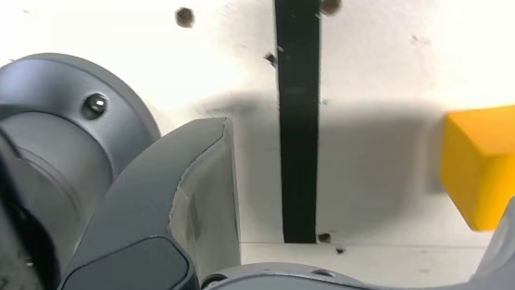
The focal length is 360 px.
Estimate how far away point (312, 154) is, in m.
0.192
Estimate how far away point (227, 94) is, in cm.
18.0
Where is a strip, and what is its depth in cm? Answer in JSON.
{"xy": [297, 108], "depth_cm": 18.0}
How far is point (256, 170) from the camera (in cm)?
20.2
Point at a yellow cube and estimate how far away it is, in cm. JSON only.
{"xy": [485, 164], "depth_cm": 14.0}
